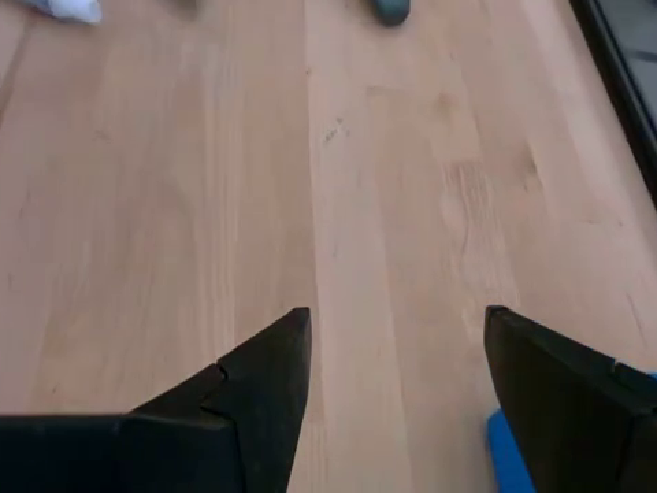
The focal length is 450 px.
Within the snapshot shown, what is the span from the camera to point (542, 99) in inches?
15.36

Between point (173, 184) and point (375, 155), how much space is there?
14.1 cm

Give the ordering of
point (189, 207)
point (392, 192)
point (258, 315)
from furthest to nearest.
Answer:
point (392, 192)
point (189, 207)
point (258, 315)

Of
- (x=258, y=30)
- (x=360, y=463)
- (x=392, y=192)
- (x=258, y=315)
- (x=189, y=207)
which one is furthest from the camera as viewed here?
(x=258, y=30)

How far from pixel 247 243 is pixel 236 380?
208 mm

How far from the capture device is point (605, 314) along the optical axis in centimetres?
30.2

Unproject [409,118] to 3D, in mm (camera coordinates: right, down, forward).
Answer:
(65, -101, 346)

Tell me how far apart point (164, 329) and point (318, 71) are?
0.22 meters

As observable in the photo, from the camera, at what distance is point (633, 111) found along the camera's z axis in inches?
15.32

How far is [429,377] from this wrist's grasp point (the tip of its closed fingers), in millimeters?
166

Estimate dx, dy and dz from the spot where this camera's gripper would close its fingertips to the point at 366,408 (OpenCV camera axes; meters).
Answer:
(0.004, 0.071, 0.135)

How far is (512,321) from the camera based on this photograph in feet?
0.30

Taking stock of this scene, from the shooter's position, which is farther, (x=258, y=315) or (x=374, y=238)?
(x=374, y=238)

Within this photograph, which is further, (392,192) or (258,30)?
(258,30)

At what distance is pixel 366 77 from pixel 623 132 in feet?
0.82

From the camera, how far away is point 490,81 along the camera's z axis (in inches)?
15.17

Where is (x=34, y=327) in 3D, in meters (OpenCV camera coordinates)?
(-0.148, 0.041, 0.229)

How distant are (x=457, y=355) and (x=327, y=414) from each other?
0.09 meters

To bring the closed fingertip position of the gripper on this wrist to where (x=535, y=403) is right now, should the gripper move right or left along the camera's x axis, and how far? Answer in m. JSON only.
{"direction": "right", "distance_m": 0.021}

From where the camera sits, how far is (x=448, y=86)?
0.37 m

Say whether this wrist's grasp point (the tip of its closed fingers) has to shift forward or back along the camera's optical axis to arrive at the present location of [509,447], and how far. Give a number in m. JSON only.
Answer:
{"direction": "forward", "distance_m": 0.111}

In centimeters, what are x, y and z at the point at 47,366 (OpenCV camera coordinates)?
(-13.8, 5.9, 22.3)

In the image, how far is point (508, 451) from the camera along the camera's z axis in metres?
0.22

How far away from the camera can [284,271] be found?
269 millimetres

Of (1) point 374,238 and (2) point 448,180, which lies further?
(2) point 448,180

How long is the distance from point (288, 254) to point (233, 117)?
0.11 meters

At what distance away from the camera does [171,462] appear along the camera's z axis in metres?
0.04
